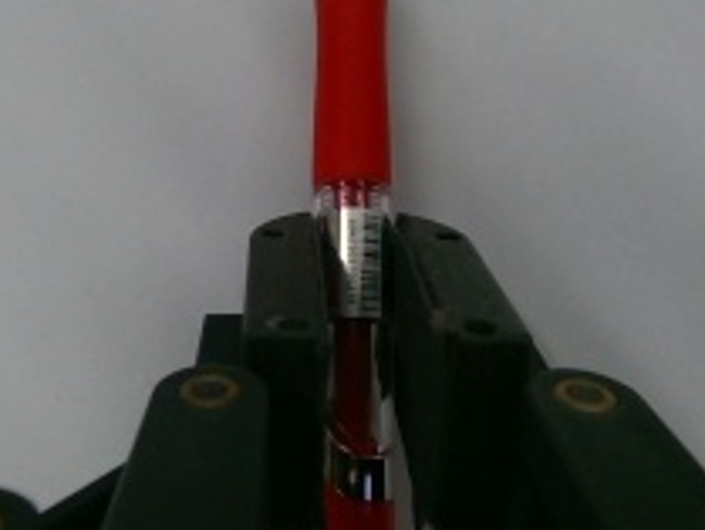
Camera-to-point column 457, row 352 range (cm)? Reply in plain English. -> Along the camera's viewing axis, point column 457, row 352 is 7.0 cm out.
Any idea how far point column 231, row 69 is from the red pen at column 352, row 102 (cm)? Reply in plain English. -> The direct distance between point column 231, row 69 and the red pen at column 352, row 102 works out to 4.6 cm.
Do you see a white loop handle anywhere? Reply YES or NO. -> NO
